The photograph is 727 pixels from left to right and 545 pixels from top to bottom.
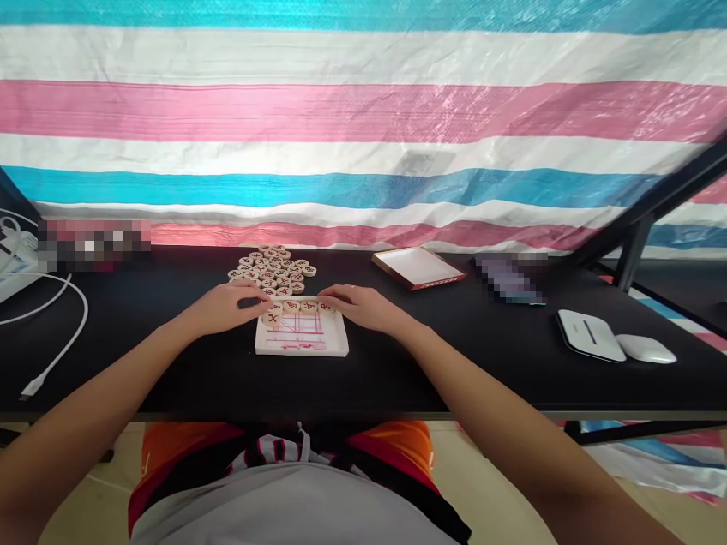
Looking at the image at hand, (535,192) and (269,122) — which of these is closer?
(269,122)

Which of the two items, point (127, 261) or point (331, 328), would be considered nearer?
point (331, 328)

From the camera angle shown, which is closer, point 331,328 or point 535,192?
point 331,328

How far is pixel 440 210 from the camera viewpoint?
547 millimetres

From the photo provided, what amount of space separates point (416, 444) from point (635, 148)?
2.096ft

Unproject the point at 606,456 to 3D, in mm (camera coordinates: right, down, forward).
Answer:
(714, 758, 1086)

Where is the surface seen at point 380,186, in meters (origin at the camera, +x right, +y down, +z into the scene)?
(0.021, -0.174, 0.446)

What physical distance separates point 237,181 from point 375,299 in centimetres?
30.5

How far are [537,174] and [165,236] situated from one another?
0.65 meters

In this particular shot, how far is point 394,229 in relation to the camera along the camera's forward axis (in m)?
0.56

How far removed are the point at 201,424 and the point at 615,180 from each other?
812 millimetres

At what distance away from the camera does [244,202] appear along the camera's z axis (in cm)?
42.3

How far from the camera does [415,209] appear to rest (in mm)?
529

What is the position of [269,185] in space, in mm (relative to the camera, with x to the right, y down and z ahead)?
(-144, -179, 401)

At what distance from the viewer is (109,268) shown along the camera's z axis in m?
0.42

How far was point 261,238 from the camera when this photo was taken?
1.722 ft

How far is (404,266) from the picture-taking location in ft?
1.77

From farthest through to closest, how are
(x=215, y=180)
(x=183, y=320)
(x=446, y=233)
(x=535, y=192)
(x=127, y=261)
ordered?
(x=446, y=233)
(x=535, y=192)
(x=127, y=261)
(x=215, y=180)
(x=183, y=320)

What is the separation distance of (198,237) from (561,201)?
2.147 feet

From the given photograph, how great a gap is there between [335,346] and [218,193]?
0.35 m

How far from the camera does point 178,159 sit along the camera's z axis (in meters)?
0.32

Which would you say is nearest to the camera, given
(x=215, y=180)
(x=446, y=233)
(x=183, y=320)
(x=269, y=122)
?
(x=183, y=320)

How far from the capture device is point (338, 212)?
1.594 feet
